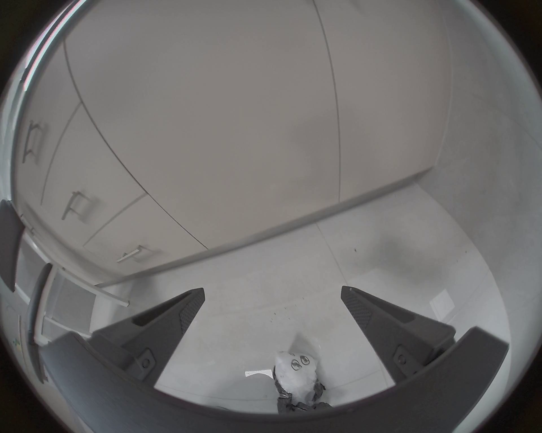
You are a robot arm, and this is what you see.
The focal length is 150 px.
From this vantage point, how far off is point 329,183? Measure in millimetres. The camera is 308 mm from point 329,183.
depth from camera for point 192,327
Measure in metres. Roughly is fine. Point 192,327 sits about 0.36 m away.
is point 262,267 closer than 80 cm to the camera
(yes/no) yes
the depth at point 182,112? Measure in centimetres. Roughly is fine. The depth is 16 cm.
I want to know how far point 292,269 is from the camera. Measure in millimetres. Somewhere near 403 mm.
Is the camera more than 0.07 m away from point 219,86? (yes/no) yes
